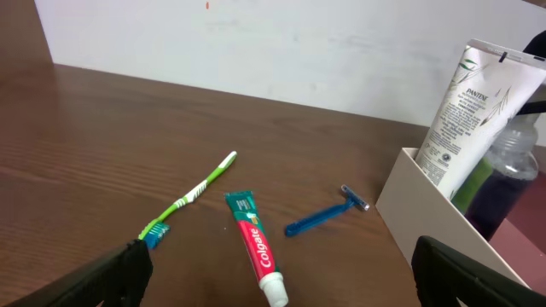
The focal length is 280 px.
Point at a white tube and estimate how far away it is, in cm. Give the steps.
Pixel: (493, 84)
Endpoints: (447, 90), (499, 131)
Apparent size = sqrt((499 - 447)**2 + (131 - 90)**2) = 66 px
Physical size ~ 5.9 cm
Depth = focal length * physical size / apparent size = 280 * 5.9 / 66 = 25.0 cm
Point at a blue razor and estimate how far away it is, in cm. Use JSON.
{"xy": [317, 218], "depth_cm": 32.4}
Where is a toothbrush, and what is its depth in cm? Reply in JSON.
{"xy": [152, 234], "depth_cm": 27.1}
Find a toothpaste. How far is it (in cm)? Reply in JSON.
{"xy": [240, 199], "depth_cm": 32.4}
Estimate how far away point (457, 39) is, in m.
0.51
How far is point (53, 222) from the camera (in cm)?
27.7
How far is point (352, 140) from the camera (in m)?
0.51
